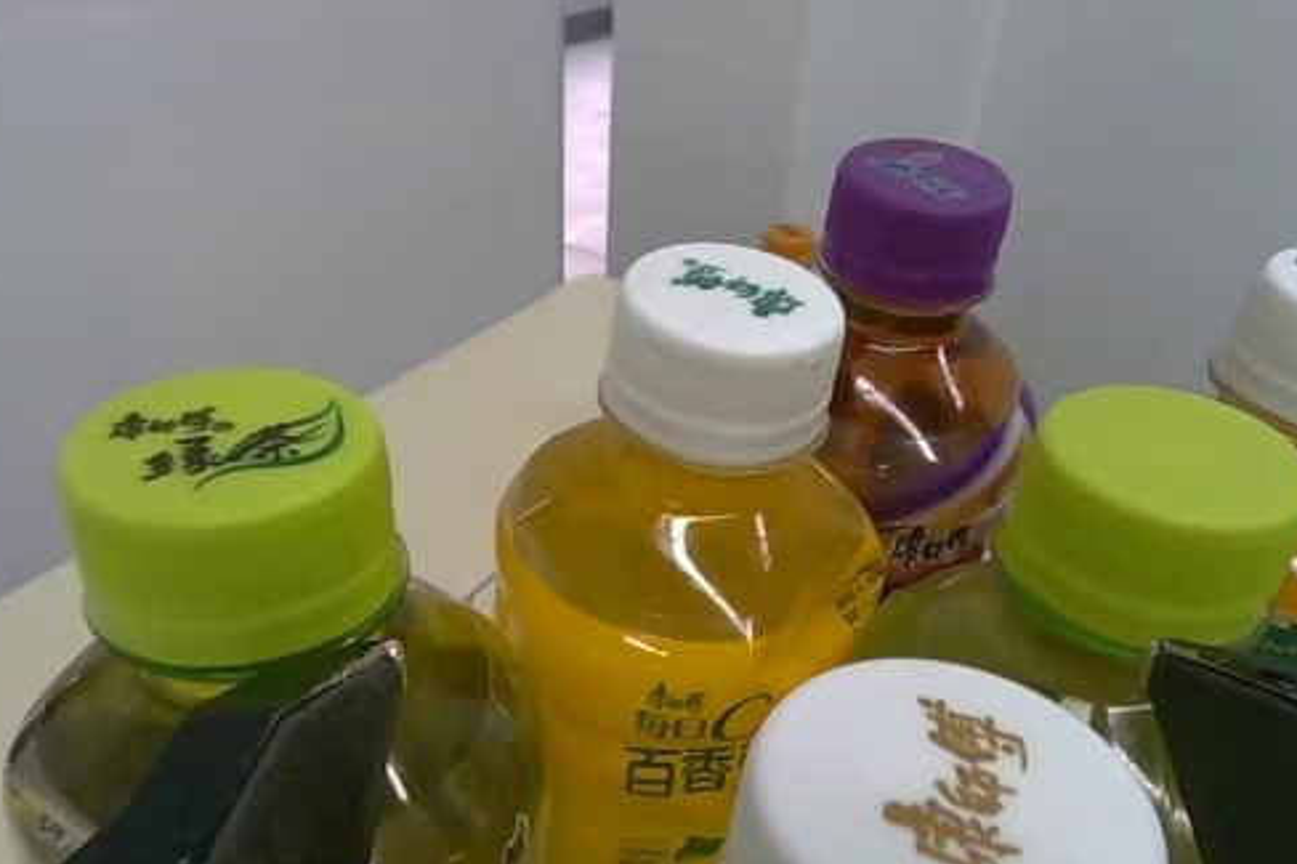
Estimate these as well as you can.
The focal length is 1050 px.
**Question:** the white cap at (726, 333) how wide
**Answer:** 0.03 m

